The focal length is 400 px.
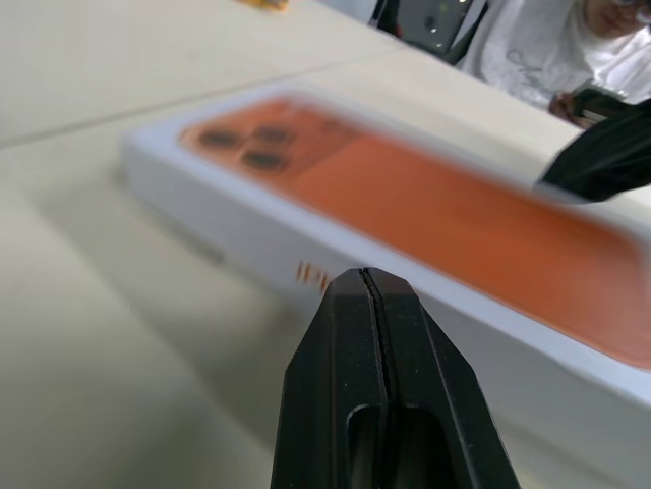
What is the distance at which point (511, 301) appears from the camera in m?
0.104

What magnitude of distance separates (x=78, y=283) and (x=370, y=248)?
95mm

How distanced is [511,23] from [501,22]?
0.84 inches

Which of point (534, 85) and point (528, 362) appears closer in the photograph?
point (528, 362)

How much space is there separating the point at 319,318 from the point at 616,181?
0.155 metres

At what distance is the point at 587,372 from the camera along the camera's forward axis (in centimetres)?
9.2

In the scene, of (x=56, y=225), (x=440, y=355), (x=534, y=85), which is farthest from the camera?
(x=534, y=85)

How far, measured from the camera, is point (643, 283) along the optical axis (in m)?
0.128

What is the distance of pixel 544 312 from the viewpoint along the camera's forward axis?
10.3 centimetres

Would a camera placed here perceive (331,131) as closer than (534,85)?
Yes

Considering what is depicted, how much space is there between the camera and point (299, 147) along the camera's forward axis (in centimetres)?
14.6

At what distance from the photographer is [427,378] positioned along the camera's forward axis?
0.060 meters

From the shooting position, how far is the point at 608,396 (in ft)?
0.302

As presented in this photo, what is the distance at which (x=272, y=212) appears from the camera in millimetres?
114

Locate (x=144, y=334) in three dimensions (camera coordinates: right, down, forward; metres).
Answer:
(-0.055, 0.027, 0.122)

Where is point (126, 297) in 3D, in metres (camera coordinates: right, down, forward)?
(-0.065, 0.017, 0.130)

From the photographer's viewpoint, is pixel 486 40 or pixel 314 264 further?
pixel 486 40

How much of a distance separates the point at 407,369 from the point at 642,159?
0.483 ft

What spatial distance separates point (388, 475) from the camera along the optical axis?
0.060 m

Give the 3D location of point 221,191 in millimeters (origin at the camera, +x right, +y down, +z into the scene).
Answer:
(-31, -16, 119)

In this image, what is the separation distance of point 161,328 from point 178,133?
0.229 feet

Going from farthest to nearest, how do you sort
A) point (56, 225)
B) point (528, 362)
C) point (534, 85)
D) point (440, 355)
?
1. point (534, 85)
2. point (56, 225)
3. point (528, 362)
4. point (440, 355)

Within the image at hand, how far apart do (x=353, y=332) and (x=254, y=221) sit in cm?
6.1
